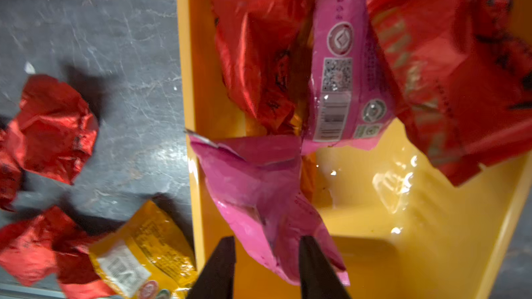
If we only count the gripper's forward direction, how far is the red tea bag located at (486, 99) from the fingertips?
2.3 cm
How big a vertical shift, in the gripper's own frame, aims the gripper at the red tea bag located at (486, 99)?
5.6 cm up
The red tea bag located at (486, 99) - right of the hand or not?
yes
